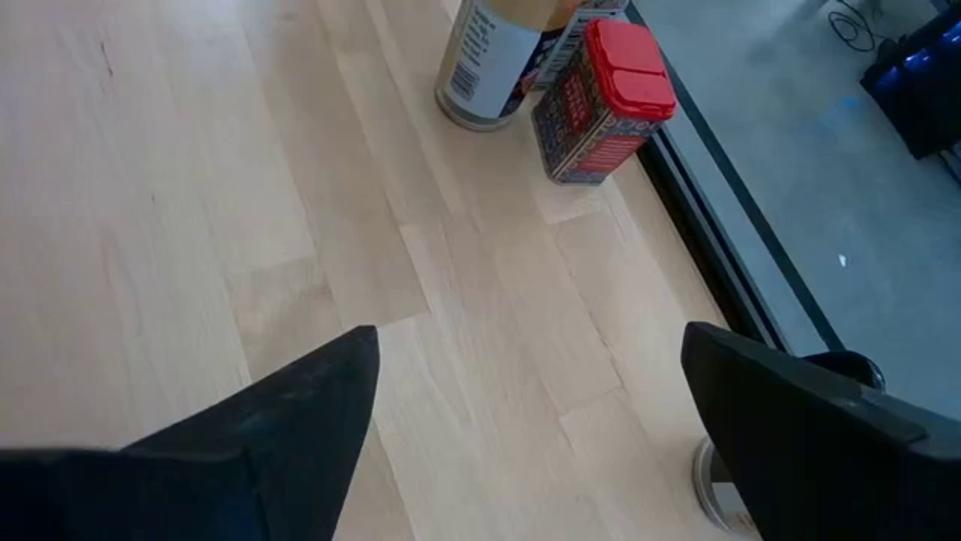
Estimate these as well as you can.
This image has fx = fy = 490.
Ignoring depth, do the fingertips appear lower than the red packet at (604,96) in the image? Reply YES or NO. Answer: YES
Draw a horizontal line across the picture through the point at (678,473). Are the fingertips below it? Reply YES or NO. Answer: NO
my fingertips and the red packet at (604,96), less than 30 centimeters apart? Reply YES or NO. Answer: YES
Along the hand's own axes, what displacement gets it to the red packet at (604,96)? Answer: 5.7 centimeters to the right; 5.1 centimeters up; 18.9 centimeters forward
